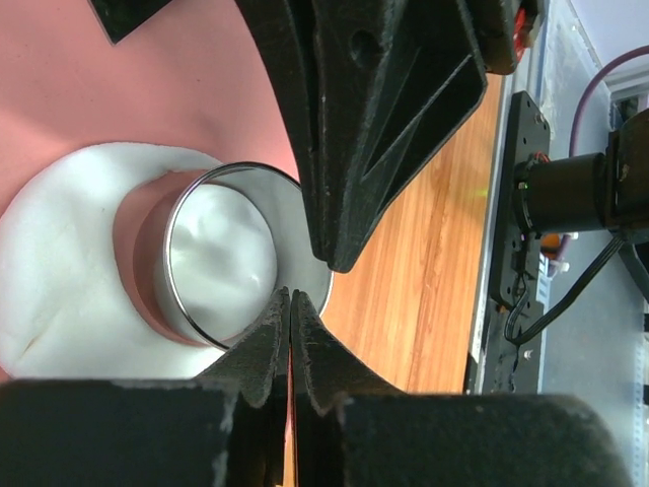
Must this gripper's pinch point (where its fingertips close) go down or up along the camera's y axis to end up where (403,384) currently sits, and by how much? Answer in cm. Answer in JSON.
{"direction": "down", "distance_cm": 6.7}

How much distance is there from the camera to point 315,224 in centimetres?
14.6

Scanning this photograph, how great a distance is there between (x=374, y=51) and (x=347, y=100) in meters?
0.015

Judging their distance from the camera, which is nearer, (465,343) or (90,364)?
(90,364)

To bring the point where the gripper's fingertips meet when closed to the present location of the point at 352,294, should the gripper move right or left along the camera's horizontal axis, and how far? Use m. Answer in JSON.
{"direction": "right", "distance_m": 0.027}

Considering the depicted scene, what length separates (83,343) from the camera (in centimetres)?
12.7

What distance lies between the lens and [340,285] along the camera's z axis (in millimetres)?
237

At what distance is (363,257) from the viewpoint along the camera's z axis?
0.826ft

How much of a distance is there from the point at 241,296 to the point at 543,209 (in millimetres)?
288

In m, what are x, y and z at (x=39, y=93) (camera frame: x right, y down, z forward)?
(-0.095, -0.050, 0.138)

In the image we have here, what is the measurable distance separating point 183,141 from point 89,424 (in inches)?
6.27

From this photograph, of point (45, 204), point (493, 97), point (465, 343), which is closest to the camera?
point (45, 204)

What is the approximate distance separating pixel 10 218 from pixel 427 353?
0.245 metres

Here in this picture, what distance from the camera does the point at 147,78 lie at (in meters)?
0.166

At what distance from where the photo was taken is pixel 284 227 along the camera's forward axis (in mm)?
188

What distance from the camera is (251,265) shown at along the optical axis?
0.613 ft

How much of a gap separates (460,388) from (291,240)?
7.86 inches

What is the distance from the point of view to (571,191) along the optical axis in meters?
0.354

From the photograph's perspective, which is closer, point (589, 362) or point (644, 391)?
point (589, 362)

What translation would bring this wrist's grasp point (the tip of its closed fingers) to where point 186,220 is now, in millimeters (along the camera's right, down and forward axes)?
(-42, -28, 16)

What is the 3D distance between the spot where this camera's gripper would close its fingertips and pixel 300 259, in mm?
40

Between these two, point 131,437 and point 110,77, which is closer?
point 131,437

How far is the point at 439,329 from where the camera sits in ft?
0.993

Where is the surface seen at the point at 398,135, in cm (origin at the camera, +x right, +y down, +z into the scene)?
(2.2, -3.3, 13.4)

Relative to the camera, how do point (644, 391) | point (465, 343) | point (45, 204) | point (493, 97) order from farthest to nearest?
point (644, 391) > point (493, 97) > point (465, 343) > point (45, 204)

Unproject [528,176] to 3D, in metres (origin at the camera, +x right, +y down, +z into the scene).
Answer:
(0.171, -0.057, 0.379)

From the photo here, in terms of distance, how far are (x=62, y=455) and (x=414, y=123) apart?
0.139m
